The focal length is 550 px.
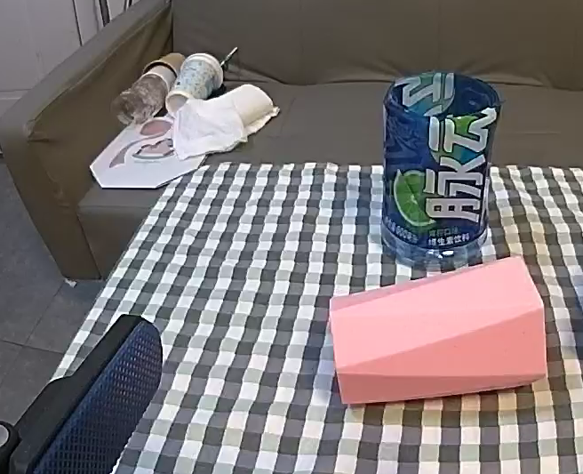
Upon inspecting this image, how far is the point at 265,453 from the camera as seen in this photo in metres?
0.247

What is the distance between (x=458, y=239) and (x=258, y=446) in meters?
0.169

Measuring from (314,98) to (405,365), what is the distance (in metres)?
0.883

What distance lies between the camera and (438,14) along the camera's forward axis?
1009mm

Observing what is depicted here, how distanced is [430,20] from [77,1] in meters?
0.924

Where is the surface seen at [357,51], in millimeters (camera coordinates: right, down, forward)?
(131, -382, 1077)

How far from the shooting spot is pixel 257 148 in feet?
2.988

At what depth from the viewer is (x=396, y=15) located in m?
1.029

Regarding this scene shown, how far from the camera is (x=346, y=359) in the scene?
23.7cm

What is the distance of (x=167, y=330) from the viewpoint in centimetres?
31.7

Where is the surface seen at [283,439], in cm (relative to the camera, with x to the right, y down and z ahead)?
(-0.7, 9.8, 25.2)

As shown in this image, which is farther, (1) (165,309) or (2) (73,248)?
(2) (73,248)

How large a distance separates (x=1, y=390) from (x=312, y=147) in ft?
2.461

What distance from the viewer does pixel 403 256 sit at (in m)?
0.346

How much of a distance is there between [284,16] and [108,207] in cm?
54.8

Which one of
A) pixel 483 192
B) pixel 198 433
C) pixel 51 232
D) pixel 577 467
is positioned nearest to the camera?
pixel 577 467

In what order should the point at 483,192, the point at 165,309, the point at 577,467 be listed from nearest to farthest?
the point at 577,467 < the point at 483,192 < the point at 165,309

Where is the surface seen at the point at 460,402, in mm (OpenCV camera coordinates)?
(81, 85, 257)

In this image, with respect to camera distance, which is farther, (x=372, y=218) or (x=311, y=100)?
(x=311, y=100)

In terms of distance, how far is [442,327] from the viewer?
0.232 m

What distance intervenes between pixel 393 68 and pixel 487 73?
7.78 inches

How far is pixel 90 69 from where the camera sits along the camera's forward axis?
914mm

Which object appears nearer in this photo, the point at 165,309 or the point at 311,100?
the point at 165,309
